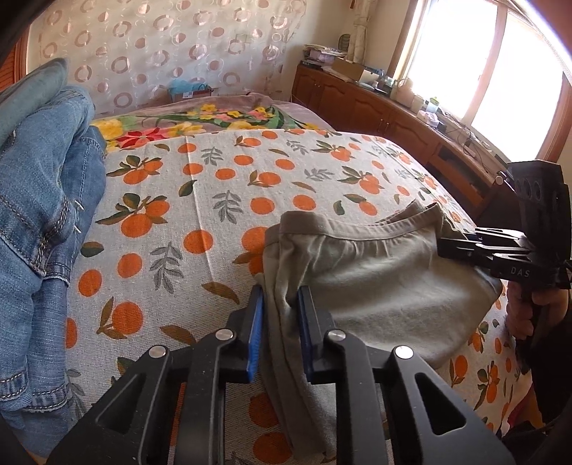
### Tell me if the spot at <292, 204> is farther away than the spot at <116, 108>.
no

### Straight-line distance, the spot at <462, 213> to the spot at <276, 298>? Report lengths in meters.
0.364

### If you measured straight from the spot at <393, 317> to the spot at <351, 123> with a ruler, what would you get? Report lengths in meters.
1.670

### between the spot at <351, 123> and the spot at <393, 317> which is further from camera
spot at <351, 123>

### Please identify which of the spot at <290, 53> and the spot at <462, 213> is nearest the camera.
spot at <462, 213>

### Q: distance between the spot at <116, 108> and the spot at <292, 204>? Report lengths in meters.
1.912

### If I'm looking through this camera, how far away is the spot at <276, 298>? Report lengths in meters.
0.116

